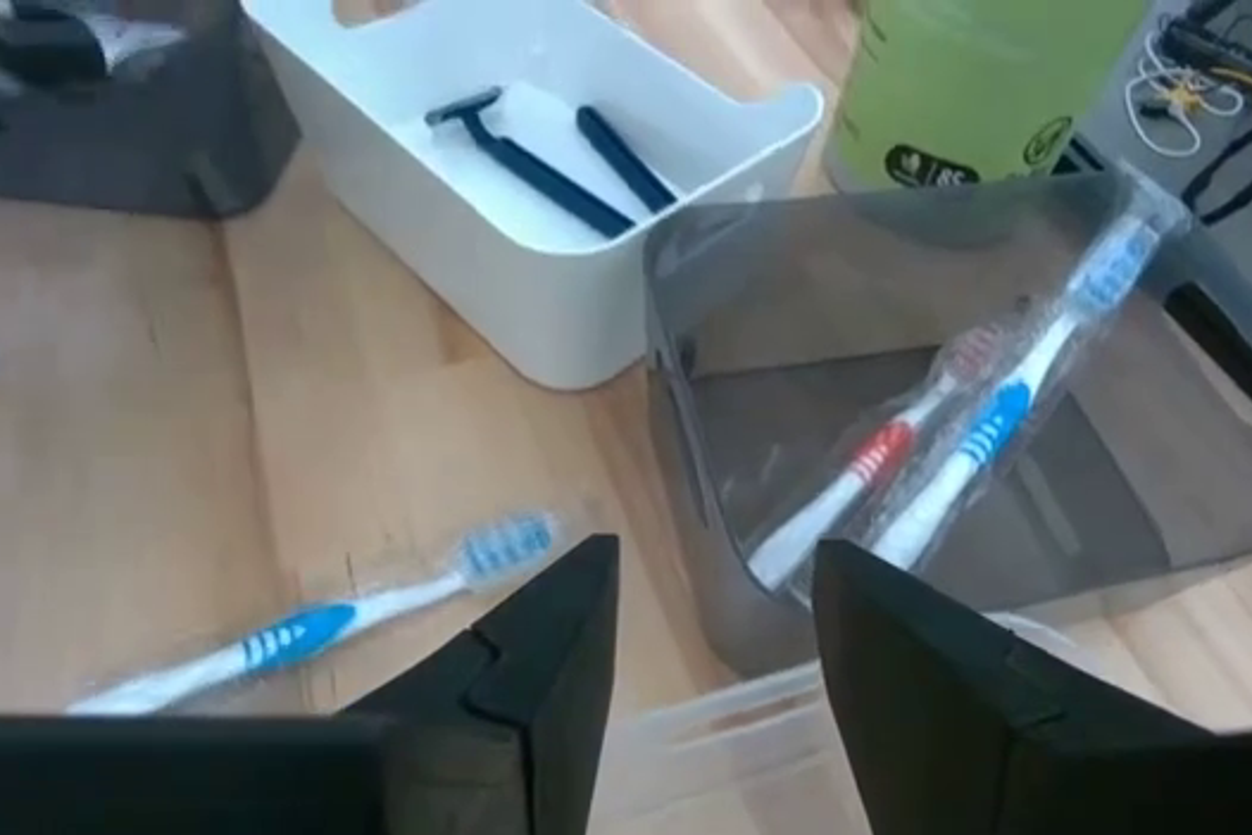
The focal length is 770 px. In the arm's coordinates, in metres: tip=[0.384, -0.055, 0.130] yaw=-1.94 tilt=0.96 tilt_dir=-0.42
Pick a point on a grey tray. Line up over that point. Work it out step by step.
Grey tray: at (1238, 407)
Where the gripper would land: (662, 768)
Error right in the picture: about 0.193 m
Error up in the picture: about 0.108 m
Picture right, in the arm's axes = (cos(yaw), sin(yaw)) = (cos(-1.94), sin(-1.94)) = (-0.361, -0.933)
Picture up, in the arm's axes = (-sin(yaw), cos(yaw)) = (0.933, -0.361)
Move = error right * picture right + error up * picture up = 0.193 * (-0.361, -0.933) + 0.108 * (0.933, -0.361) = (0.031, -0.219) m
Target = tip + move = (0.384, -0.055) + (0.031, -0.219) = (0.415, -0.274) m
Distance to move = sqrt(0.031^2 + (-0.219)^2) = 0.221 m
Lined up to begin with (within 0.02 m)? 0.221 >= 0.02, so no
